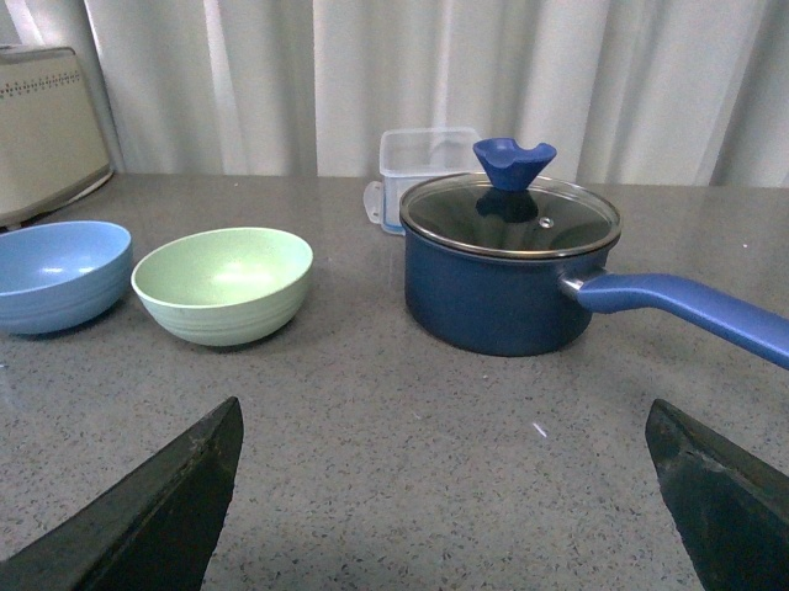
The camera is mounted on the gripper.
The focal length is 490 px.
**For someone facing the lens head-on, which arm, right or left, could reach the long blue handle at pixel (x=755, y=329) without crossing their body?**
left

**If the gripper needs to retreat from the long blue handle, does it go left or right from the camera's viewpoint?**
left

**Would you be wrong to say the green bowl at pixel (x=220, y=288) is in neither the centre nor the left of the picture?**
yes

